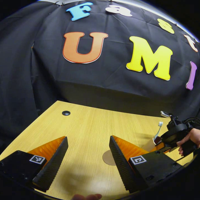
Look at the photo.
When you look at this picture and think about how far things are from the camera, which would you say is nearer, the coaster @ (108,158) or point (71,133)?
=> the coaster @ (108,158)
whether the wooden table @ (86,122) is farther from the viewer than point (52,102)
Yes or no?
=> no
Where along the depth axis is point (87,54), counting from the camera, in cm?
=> about 50.4 cm
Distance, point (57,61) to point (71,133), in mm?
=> about 537 mm
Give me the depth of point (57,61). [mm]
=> about 520 mm
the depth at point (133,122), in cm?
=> about 53.0 cm
